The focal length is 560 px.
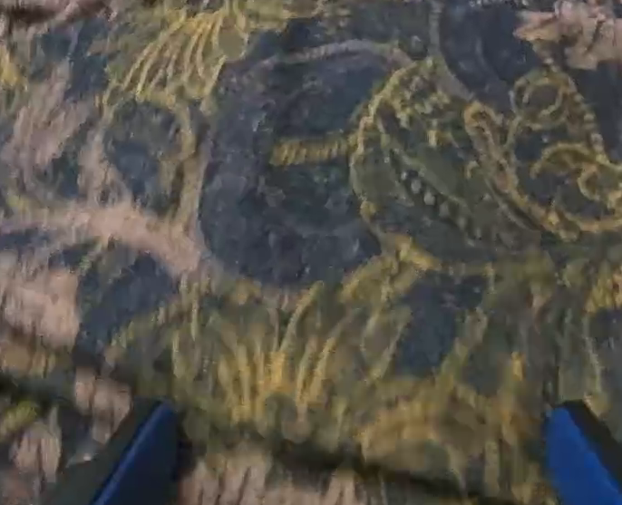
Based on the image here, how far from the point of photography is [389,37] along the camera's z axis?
16.4cm

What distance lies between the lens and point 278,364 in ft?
0.398

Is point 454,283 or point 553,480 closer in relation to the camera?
point 553,480

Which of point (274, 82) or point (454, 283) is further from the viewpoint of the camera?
point (274, 82)

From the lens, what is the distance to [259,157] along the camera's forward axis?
149 millimetres

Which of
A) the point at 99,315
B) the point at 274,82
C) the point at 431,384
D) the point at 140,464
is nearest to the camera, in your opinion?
the point at 140,464

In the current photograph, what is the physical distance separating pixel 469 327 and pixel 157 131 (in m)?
0.106

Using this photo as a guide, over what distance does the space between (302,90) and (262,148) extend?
0.023m

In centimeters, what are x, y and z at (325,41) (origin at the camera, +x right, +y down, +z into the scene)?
(0.4, -6.7, 16.7)

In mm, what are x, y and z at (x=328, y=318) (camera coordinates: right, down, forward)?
(4, 15, 126)

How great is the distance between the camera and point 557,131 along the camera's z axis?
141 mm

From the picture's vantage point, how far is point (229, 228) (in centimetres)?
14.0

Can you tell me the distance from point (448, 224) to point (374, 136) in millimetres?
32

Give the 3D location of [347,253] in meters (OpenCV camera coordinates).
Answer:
(0.009, 0.000, 0.133)

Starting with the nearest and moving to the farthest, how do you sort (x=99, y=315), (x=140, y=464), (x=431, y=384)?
(x=140, y=464) < (x=431, y=384) < (x=99, y=315)

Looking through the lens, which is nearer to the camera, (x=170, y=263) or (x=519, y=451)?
(x=519, y=451)

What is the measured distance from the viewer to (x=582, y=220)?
0.421ft

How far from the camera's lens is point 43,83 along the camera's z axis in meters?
0.189

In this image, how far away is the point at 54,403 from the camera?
124 mm

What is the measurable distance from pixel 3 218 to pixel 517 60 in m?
0.168

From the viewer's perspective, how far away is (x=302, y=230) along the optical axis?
0.137 m

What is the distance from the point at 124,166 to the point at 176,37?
5.8 centimetres

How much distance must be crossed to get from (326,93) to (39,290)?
9.9 cm
